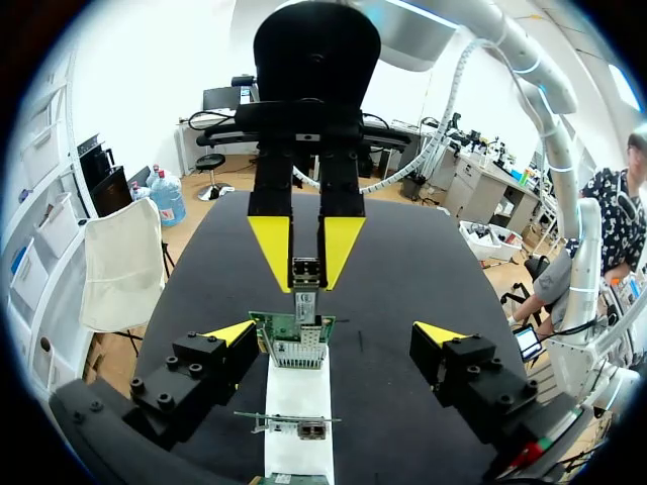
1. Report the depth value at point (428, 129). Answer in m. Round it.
2.01 meters.
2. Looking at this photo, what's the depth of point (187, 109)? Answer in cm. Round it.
That's 180 centimeters.
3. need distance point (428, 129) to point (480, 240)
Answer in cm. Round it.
Roughly 139 centimeters in a straight line.
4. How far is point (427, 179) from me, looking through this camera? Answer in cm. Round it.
It's roughly 228 centimeters from the lens.
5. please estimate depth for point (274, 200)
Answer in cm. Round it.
12 centimeters or so.
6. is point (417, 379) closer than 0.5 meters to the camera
Yes
